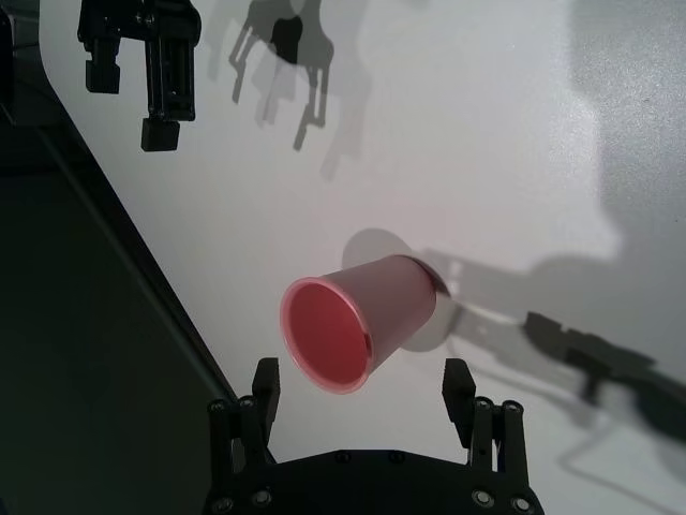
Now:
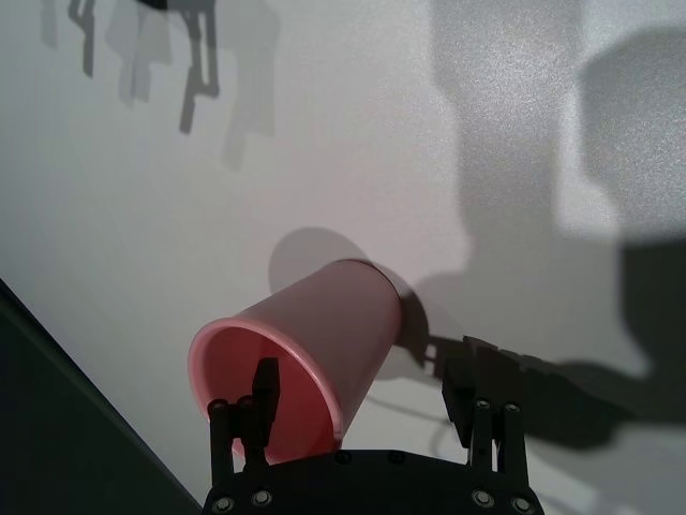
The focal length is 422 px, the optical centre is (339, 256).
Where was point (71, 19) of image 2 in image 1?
[230, 63]
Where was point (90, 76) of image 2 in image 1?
[236, 103]
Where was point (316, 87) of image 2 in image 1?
[392, 128]
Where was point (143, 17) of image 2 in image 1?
[279, 67]
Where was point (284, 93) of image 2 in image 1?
[370, 130]
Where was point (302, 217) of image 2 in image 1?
[372, 220]
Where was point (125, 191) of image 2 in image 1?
[247, 187]
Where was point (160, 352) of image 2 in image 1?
[253, 312]
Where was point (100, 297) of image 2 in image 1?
[215, 265]
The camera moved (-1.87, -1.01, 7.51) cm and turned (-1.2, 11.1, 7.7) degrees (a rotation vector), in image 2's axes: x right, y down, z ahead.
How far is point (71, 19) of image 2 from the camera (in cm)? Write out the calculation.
Same point in image 1: (230, 63)
Lens distortion: small
Corrected for the turn = (230, 63) rotated by (1.2, -11.1, -7.7) degrees = (107, 60)
Disparity in y = 60 − 19 = 41 px
Pixels from centre = 60 − 256 = -196 px
Depth = (focal length × move down − pixels from centre × move ahead) / disparity = (422 × (-1.01) − (-196) × 7.51) / 41 = (-426.22 − (-1471.96)) / 41 = 1045.74 / 41 = 25.5 cm
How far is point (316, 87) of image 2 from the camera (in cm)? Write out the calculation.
Same point in image 1: (392, 128)
Lens distortion: small
Corrected for the turn = (392, 128) rotated by (1.2, -11.1, -7.7) degrees = (292, 118)
Disparity in y = 118 − 87 = 31 px
Pixels from centre = 118 − 256 = -138 px
Depth = (focal length × move down − pixels from centre × move ahead) / disparity = (422 × (-1.01) − (-138) × 7.51) / 31 = (-426.22 − (-1036.38)) / 31 = 610.16 / 31 = 19.7 cm
